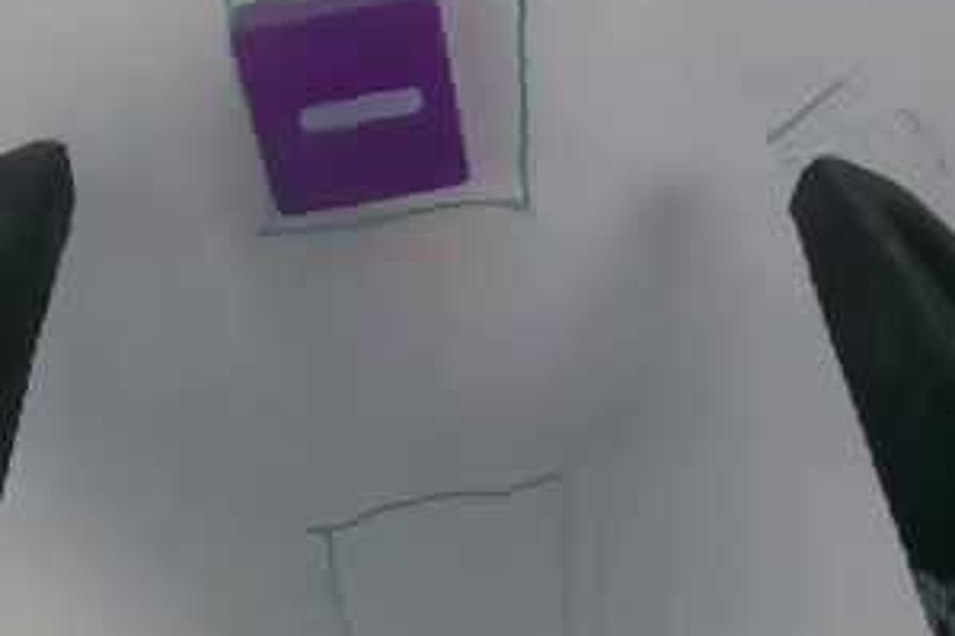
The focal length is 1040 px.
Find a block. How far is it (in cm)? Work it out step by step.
Pixel: (340, 49)
Endpoints: (252, 113), (449, 73)
Apparent size = √((449 - 252)² + (113 - 73)²) = 201 px
Physical size ≈ 2.9 cm
Depth = focal length × physical size / apparent size = 1040 × 2.9 / 201 = 15.0 cm
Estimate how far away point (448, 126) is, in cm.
15.0
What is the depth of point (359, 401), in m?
0.192
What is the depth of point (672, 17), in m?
0.160
